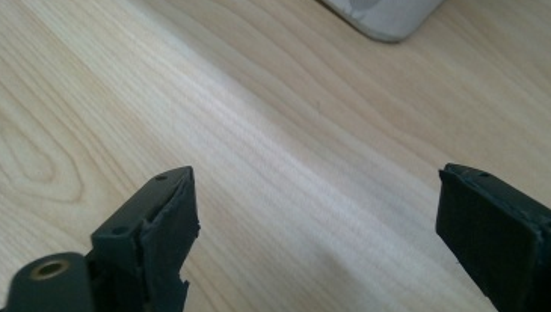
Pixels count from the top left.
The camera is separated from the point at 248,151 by 146 millimeters.
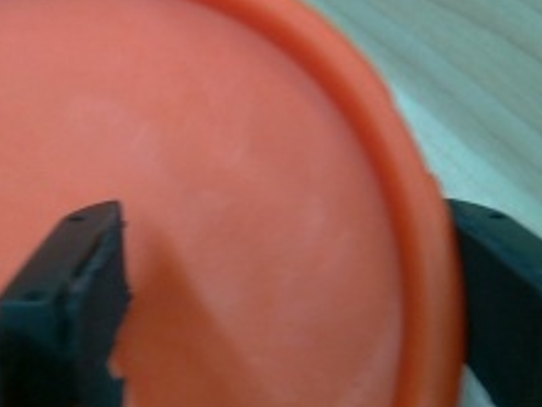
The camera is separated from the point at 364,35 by 137 millimeters.
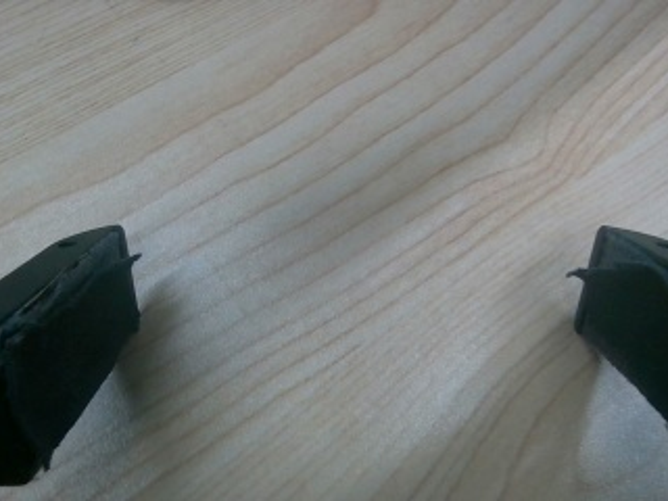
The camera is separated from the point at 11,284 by 64 millimeters.
